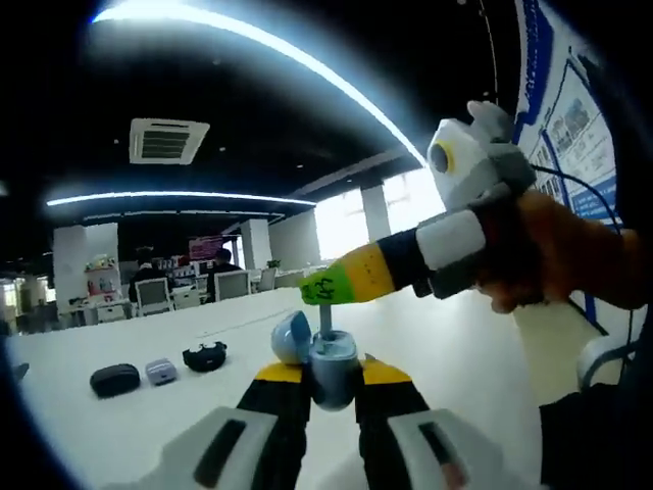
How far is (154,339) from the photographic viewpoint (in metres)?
0.367

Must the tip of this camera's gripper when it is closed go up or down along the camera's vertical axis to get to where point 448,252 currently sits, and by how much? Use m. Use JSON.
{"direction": "up", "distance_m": 0.053}

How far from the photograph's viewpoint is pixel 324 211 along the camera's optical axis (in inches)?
240.21

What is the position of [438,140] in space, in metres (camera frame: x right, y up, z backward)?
(0.077, 0.086, -0.125)

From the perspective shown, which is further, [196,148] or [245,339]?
[196,148]

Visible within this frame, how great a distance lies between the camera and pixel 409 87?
1.890m

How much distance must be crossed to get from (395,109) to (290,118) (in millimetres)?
1461

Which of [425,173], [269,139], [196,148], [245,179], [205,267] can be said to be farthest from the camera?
[425,173]

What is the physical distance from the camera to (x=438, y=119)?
2656 millimetres

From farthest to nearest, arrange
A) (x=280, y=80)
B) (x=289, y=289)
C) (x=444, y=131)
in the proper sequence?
1. (x=280, y=80)
2. (x=289, y=289)
3. (x=444, y=131)

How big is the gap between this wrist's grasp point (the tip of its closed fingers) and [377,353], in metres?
0.172

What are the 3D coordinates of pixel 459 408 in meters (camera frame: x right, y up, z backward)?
(0.104, -0.122, -0.120)

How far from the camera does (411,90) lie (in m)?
1.951

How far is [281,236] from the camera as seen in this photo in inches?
272.69

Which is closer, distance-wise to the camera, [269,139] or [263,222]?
[269,139]

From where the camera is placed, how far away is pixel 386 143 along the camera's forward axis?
3.510 m

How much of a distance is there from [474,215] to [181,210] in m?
5.692

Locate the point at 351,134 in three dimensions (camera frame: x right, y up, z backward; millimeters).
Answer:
(317, 1998, -3034)

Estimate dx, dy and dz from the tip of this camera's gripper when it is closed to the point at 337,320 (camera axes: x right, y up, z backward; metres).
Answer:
(0.014, -0.084, -0.334)

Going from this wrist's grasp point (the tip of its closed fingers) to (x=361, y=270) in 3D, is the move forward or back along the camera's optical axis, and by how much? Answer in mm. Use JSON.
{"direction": "back", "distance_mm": 24}

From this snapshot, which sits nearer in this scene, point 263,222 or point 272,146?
point 272,146

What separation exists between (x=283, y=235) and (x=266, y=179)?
2995mm

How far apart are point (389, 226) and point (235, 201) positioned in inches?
153.16

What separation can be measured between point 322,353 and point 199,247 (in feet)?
11.143

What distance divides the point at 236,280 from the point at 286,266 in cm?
467.6

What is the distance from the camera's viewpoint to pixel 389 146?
11.907ft

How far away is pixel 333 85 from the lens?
1.816m
